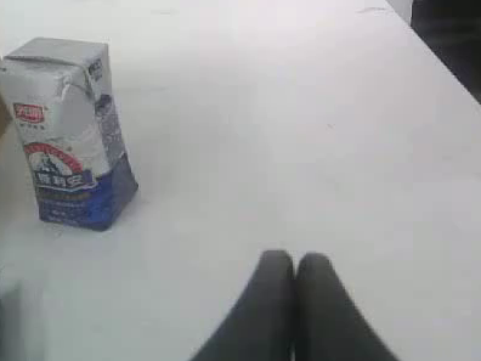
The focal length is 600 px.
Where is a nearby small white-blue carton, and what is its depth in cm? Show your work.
Location: (67, 131)
Opposite edges: (45, 37), (85, 228)
Apparent span = sqrt((85 - 45)**2 + (228 - 37)**2) = 195 px
Real span ~ 11.0 cm
Distance = focal length * real span / apparent span = 600 * 11.0 / 195 = 33.8 cm
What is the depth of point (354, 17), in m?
0.604
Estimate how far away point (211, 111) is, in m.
0.462
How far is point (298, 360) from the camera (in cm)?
9.6
